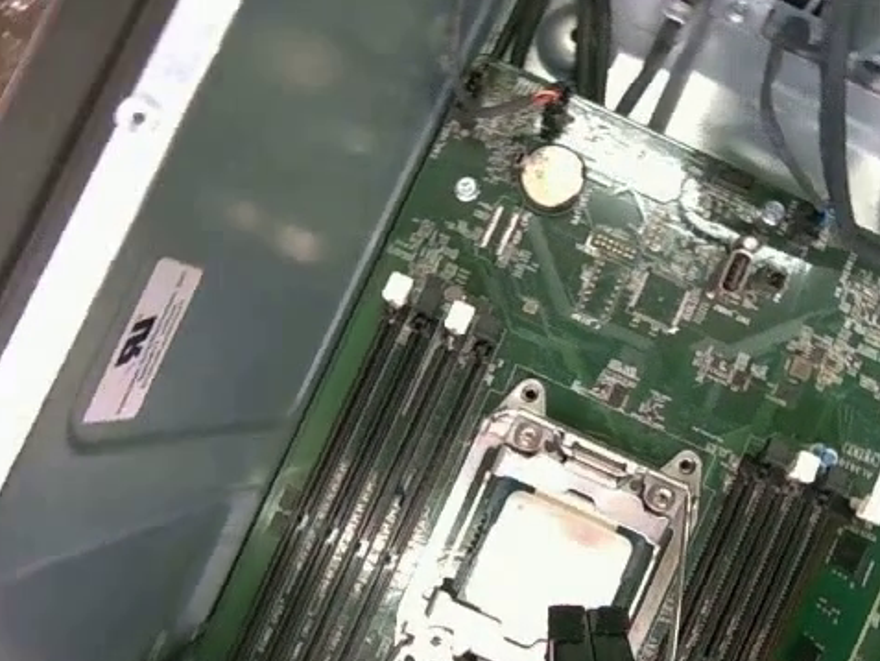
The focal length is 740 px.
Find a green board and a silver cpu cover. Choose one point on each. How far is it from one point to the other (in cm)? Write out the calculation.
Green board: at (836, 357), depth ≈ 24.1 cm
Silver cpu cover: at (554, 519), depth ≈ 22.7 cm
Gap across the image ≈ 10.6 cm
Depth gap = 24.1 − 22.7 = 1.4 cm
Straight-line distance = √(gap across the image² + depth gap²) = √(10.6² + 1.4²) = 10.7 cm
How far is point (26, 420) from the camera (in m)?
0.086
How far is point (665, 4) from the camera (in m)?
0.260
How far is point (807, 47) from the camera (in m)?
0.257
